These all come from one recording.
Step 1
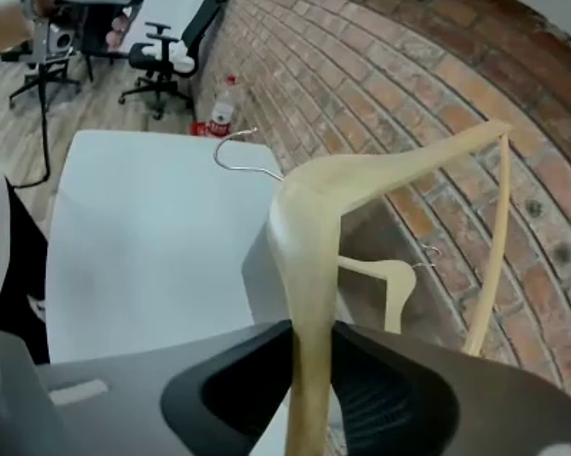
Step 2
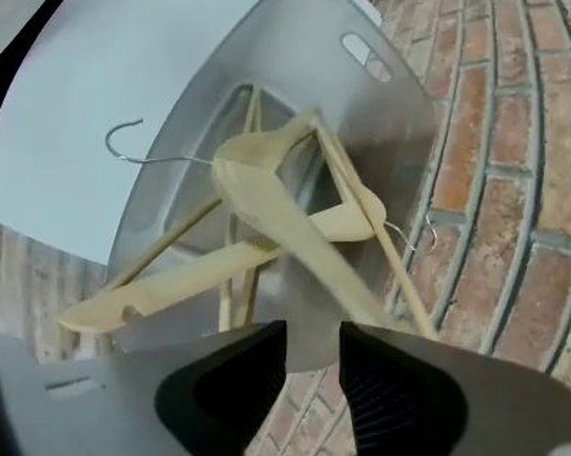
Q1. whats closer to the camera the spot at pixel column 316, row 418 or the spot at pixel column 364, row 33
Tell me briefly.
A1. The spot at pixel column 364, row 33 is in front.

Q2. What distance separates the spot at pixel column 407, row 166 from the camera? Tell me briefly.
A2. It's 10.6 inches away.

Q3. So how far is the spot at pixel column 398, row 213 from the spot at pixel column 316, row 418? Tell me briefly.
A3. Estimated: 13.2 inches.

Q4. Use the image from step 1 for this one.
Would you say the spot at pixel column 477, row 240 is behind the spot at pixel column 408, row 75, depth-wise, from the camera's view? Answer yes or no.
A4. No.

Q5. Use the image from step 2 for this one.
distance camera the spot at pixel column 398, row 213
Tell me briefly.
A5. 10.4 inches from the camera.

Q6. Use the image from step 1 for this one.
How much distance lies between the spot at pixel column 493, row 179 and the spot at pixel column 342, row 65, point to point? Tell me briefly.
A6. 17.7 inches

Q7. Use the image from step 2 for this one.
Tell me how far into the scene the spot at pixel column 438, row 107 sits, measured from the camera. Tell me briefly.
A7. The camera is 9.4 inches from the spot at pixel column 438, row 107.

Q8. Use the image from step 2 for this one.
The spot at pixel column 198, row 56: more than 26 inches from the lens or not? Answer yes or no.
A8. No.

